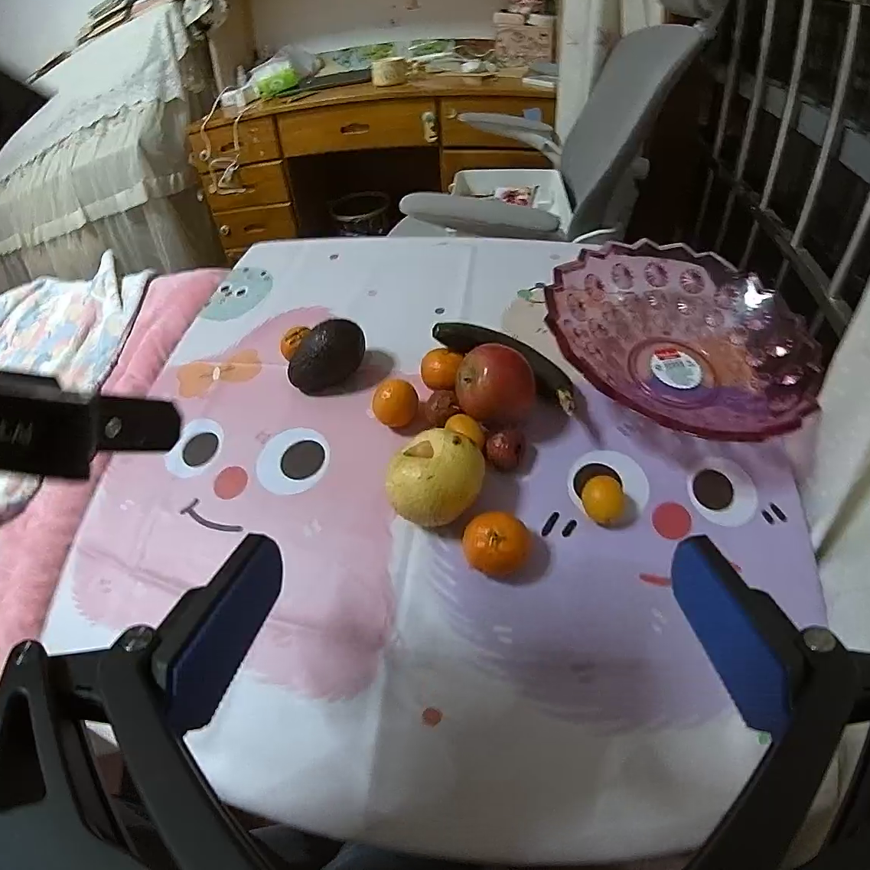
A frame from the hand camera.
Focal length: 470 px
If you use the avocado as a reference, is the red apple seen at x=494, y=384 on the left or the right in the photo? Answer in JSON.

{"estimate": "right"}

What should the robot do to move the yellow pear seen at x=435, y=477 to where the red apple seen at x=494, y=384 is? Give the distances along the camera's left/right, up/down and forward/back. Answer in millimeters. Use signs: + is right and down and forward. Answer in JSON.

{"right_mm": 41, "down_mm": -63, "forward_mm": 46}

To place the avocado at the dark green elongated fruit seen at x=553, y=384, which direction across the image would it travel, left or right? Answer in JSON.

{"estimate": "right"}

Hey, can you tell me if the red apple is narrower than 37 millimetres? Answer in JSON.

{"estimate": false}

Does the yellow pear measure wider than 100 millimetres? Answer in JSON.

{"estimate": false}

